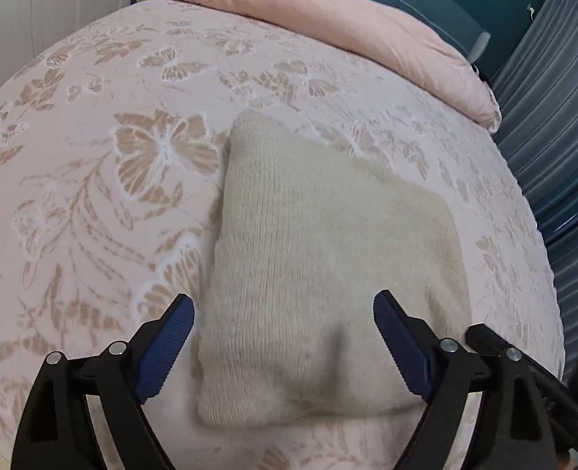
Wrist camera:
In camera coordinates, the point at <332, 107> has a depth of 41.1 cm.
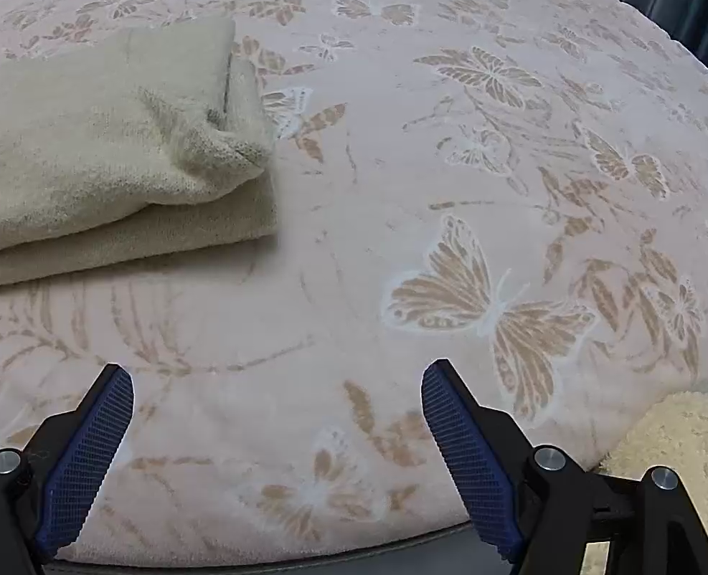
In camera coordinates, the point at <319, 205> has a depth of 28.8 cm.
